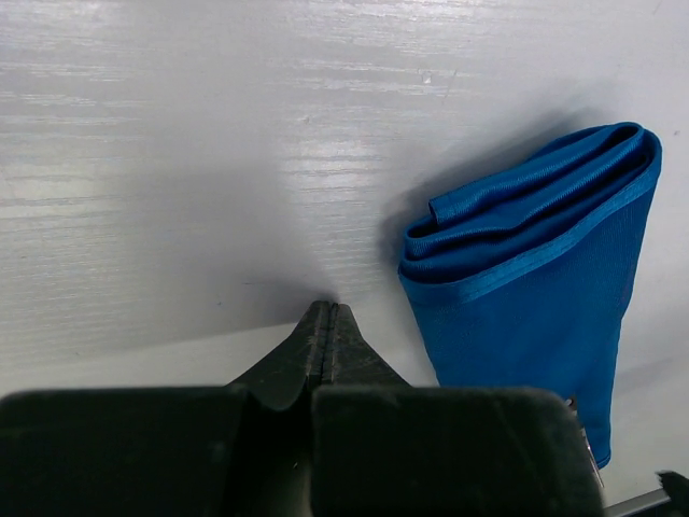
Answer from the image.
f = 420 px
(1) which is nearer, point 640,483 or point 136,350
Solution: point 136,350
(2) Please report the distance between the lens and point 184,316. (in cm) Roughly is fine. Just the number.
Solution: 13
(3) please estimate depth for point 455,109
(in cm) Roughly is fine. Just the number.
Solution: 12
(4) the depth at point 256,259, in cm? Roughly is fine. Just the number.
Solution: 13
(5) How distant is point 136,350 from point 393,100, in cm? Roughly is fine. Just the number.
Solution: 11
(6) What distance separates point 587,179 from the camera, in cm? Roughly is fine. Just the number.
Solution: 12
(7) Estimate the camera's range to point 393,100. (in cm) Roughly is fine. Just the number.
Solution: 12
